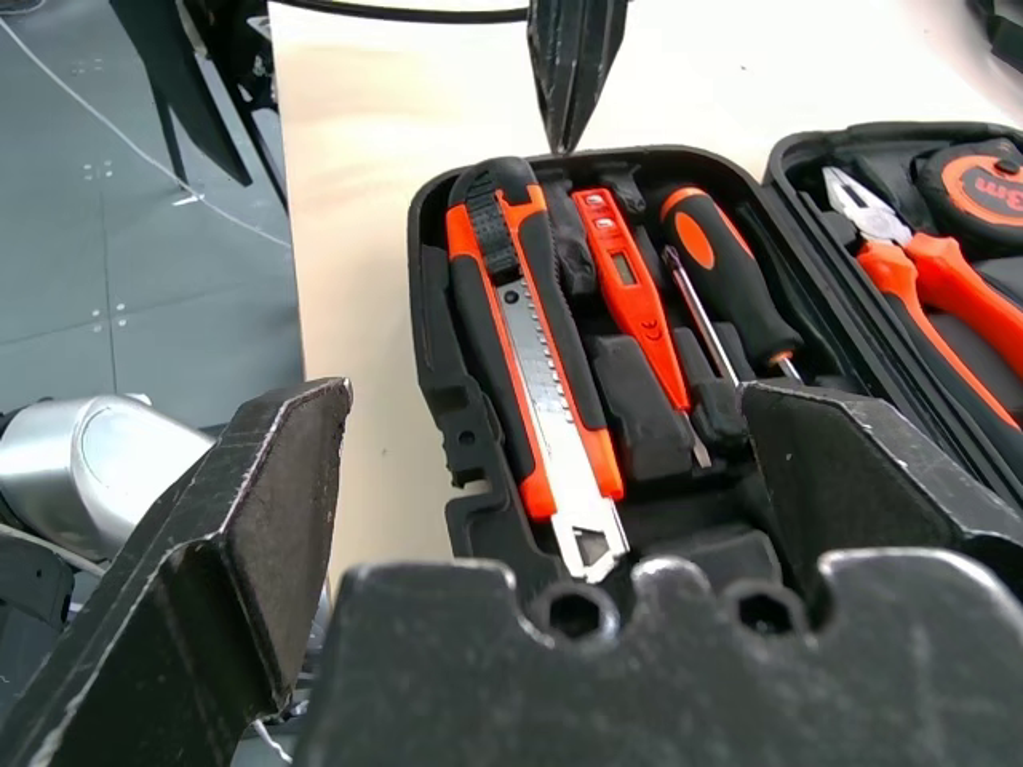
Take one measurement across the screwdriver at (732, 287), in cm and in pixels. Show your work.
True size ≈ 2.1 cm
Edges: (708, 303), (760, 271)
Apparent size = √((760 - 708)² + (303 - 271)²) = 61 px
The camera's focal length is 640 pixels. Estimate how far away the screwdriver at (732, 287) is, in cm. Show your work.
Distance from the camera = focal length × true size / apparent size = 640 × 2.1 / 61 = 22.0 cm
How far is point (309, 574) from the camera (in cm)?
7.9
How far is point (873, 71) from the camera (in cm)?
36.9
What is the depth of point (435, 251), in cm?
23.1
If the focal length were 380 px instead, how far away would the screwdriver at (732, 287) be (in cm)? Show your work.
Distance from the camera = focal length × true size / apparent size = 380 × 2.1 / 61 = 13.1 cm
